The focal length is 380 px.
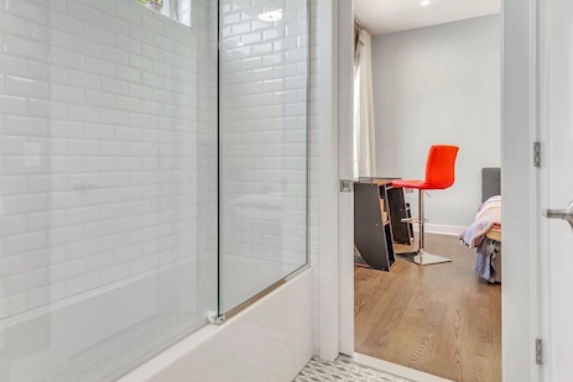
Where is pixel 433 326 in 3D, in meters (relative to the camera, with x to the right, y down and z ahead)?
(0.89, 0.82, 2.38)

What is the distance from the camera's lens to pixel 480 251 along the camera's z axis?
10.6 feet

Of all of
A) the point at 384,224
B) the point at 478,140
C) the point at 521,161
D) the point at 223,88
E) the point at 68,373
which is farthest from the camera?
the point at 478,140

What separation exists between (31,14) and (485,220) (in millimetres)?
3270

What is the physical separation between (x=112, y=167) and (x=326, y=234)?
115 centimetres

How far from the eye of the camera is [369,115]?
202 inches

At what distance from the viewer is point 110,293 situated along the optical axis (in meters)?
1.79

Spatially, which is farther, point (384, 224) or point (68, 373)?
point (384, 224)

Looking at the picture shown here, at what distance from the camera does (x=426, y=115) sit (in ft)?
16.8

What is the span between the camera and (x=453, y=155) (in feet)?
12.5

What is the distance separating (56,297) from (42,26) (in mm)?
1163

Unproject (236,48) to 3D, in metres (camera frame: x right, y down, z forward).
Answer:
(-0.26, -0.74, 1.92)

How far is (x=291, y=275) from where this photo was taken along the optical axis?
194 cm

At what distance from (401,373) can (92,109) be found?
1972 millimetres

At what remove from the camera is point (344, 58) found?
198 centimetres

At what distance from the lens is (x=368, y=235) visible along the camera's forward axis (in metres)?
3.50

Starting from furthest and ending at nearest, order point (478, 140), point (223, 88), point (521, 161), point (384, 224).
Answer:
point (478, 140), point (384, 224), point (223, 88), point (521, 161)

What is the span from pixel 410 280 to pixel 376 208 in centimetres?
65

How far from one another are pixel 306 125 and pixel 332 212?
49 cm

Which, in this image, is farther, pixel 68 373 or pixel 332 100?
pixel 332 100

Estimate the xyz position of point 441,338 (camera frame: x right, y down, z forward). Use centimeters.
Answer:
(88, 84, 225)

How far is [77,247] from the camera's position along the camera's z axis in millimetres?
1701

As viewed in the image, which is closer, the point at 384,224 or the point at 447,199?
the point at 384,224
